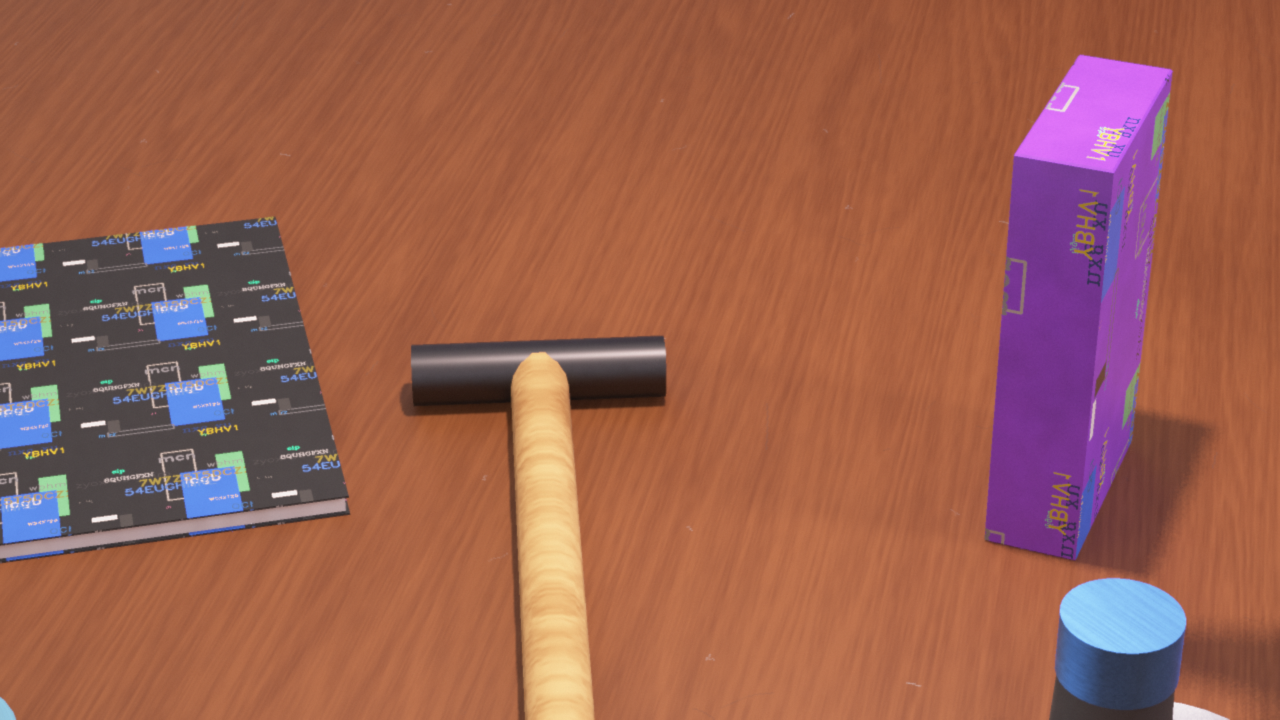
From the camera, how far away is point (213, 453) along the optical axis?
110.0cm

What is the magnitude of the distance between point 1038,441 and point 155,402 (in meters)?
0.381

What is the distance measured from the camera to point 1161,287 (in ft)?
4.049

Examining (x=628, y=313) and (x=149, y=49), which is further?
(x=149, y=49)

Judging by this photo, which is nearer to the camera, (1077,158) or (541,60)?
(1077,158)

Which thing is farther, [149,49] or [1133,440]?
[149,49]

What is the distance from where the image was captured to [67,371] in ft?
3.794

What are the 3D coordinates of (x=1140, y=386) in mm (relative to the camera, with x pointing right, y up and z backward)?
(221, -12, -1159)

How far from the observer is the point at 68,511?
106.4cm

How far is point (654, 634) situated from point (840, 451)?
15.0cm

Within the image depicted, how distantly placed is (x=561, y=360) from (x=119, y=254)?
24.6cm

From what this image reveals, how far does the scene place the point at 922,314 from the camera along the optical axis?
1.214 metres

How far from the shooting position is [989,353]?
3.884 ft

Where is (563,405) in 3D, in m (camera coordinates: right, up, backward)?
(-0.032, -0.019, -1.109)

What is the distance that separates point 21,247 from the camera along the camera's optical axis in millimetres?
1253

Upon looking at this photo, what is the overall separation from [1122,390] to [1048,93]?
1.238 ft

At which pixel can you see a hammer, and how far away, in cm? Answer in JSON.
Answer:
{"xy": [545, 480], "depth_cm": 105.3}

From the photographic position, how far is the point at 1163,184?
132.3 centimetres
